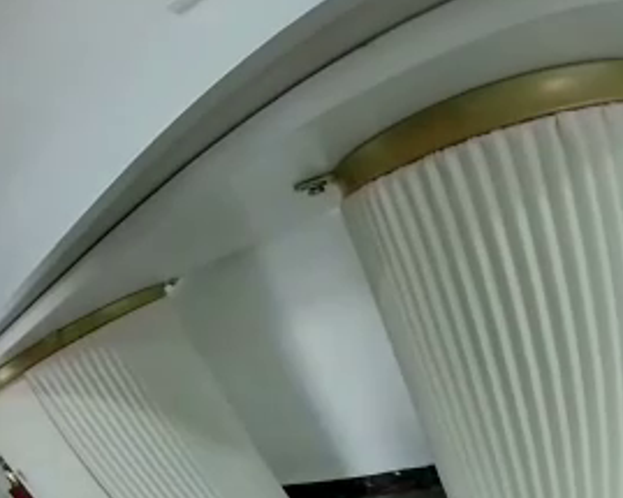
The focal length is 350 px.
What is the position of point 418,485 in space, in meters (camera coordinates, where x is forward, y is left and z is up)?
(0.740, -0.260, -0.609)

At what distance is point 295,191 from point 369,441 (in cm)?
72.3

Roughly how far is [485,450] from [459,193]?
7.29 inches

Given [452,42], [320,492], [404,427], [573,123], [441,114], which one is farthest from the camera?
[320,492]

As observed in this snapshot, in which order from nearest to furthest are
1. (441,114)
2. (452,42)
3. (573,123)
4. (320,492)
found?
1. (452,42)
2. (573,123)
3. (441,114)
4. (320,492)

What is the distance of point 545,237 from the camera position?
14.6 centimetres

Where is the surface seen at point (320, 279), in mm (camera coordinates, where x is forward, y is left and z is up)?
(745, -18, -62)

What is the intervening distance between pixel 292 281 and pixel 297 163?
1.883 feet

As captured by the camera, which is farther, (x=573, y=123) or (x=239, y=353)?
(x=239, y=353)

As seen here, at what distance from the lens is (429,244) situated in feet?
0.611

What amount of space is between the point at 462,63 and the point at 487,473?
0.875 feet

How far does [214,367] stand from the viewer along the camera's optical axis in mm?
880

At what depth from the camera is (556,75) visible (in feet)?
0.436

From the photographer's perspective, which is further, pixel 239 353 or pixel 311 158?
pixel 239 353

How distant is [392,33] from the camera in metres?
0.115

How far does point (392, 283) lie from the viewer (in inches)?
8.85

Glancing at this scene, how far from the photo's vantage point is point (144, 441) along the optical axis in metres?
0.460

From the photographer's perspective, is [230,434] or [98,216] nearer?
[98,216]

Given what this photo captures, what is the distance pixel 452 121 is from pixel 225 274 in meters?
0.720

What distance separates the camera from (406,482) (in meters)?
0.750

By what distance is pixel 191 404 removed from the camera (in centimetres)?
55.1

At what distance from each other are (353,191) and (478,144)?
95mm

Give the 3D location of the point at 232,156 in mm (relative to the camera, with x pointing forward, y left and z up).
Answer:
(169, 36, 43)
